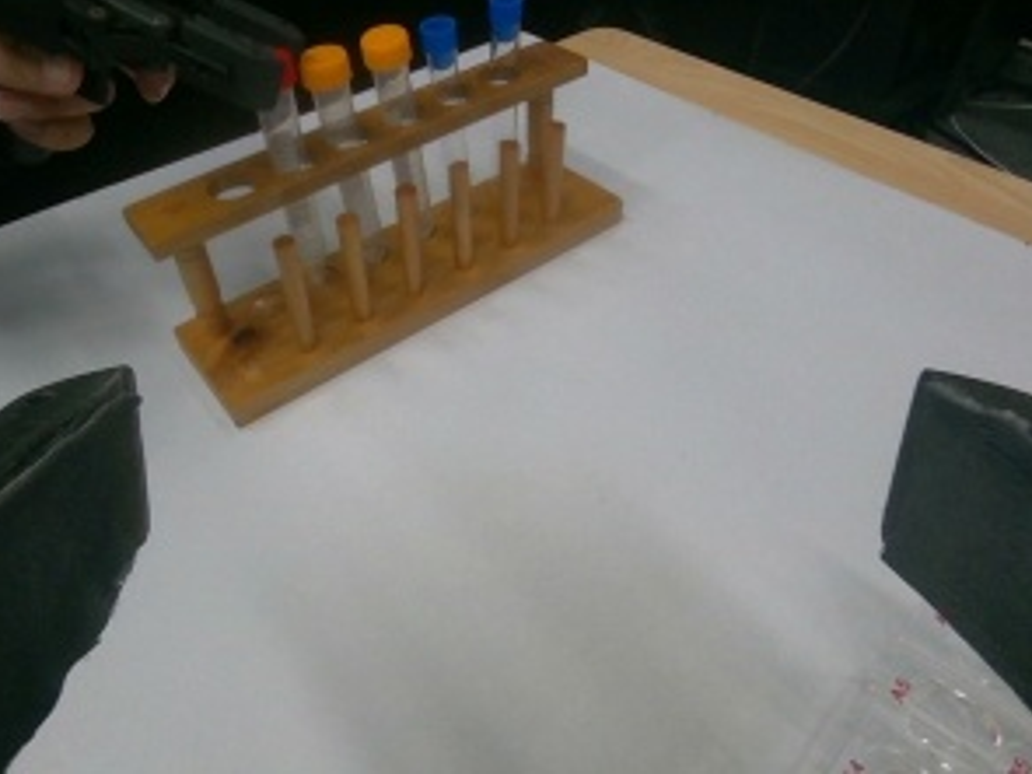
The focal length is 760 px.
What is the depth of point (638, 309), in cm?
37.5
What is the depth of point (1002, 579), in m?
0.072
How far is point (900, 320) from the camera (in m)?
0.357
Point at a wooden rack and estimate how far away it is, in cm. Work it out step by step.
Pixel: (271, 341)
Opposite edges: (196, 310), (560, 155)
Size in pixels = sqrt((560 - 196)**2 + (310 - 155)**2) = 396 px
Real size ~ 19.5 cm
Distance from the camera = focal length * real size / size in pixels = 760 * 19.5 / 396 = 37.4 cm
